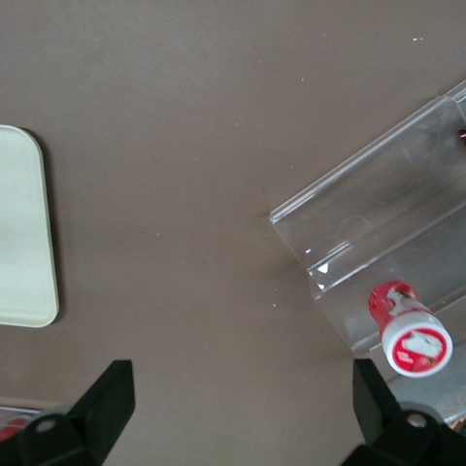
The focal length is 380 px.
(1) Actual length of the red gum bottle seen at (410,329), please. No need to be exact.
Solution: Around 9 cm
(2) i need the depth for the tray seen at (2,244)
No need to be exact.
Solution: Around 48 cm
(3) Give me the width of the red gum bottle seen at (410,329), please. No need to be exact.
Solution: Around 5 cm
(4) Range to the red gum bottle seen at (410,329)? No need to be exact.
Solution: Around 30 cm
